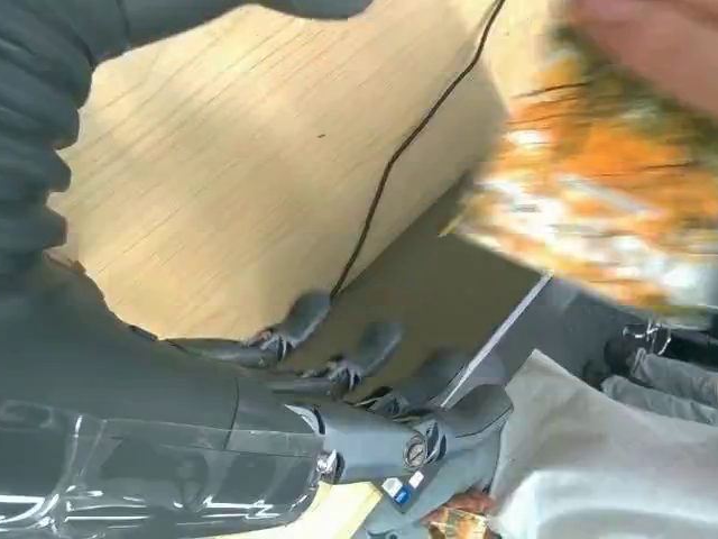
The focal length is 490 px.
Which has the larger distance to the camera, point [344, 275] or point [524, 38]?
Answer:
point [524, 38]
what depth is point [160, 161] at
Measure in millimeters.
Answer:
328
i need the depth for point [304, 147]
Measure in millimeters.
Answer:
382
